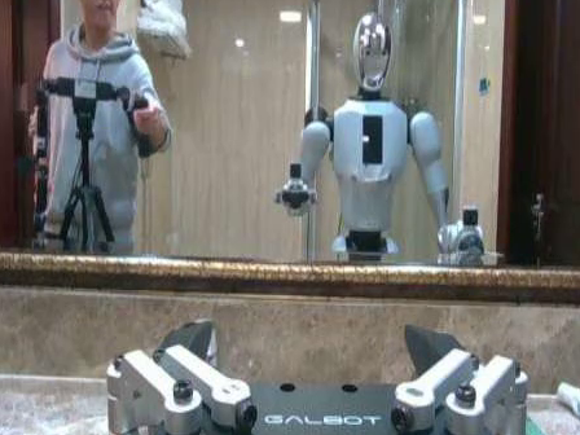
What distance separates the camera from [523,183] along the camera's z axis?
6.181 feet

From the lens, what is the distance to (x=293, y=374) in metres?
0.538

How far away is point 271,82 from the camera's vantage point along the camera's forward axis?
306.4 centimetres

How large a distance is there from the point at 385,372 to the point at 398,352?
2.5 centimetres

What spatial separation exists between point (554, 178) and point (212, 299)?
5.587 ft

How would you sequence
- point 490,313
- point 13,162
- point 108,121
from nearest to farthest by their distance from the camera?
point 490,313, point 108,121, point 13,162

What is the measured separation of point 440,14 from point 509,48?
69.0cm

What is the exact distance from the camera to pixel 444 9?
2.460 meters

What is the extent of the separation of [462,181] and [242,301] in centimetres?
218.9

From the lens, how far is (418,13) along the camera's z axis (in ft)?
8.191

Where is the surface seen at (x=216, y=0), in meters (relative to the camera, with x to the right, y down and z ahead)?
(-0.535, -1.185, 3.050)

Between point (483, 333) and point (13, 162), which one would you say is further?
point (13, 162)

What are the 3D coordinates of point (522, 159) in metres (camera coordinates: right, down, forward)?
(1.030, -0.192, 1.879)

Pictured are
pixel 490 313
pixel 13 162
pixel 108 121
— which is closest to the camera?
pixel 490 313

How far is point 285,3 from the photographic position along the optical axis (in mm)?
3071

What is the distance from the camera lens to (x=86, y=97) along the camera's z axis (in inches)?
37.18

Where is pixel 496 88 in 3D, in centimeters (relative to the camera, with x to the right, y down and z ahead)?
(100.5, -47.1, 205.5)

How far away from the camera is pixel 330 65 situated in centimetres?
287.3

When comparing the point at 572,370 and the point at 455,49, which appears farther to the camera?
the point at 455,49

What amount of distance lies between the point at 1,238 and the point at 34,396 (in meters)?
1.728

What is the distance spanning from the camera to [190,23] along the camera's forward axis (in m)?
3.008

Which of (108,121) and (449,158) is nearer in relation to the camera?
(108,121)

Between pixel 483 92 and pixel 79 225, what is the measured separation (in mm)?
2000
